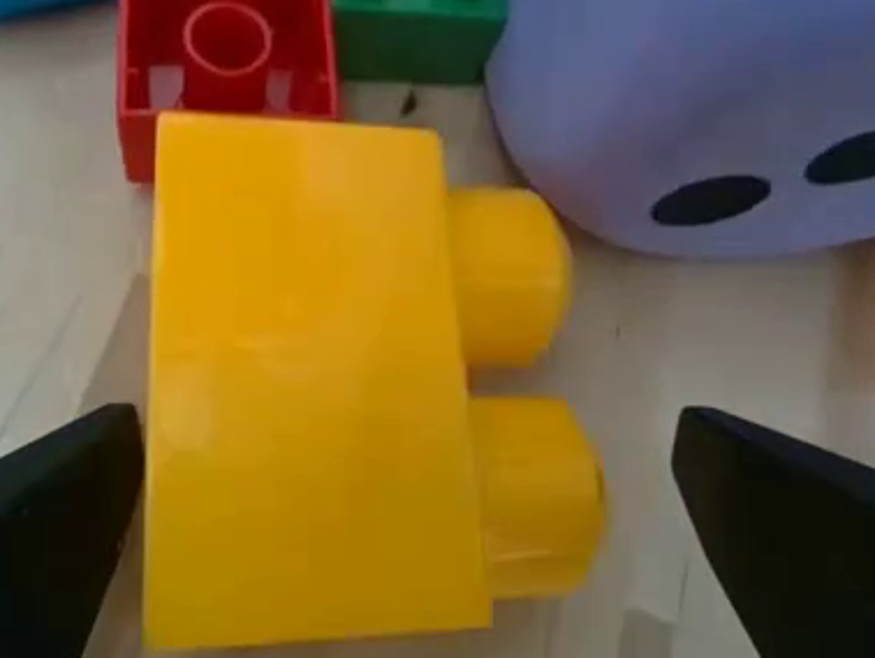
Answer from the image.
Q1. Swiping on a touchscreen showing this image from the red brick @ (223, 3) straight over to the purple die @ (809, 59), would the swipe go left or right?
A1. right

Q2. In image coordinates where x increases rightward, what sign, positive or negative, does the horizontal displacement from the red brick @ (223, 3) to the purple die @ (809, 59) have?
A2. positive

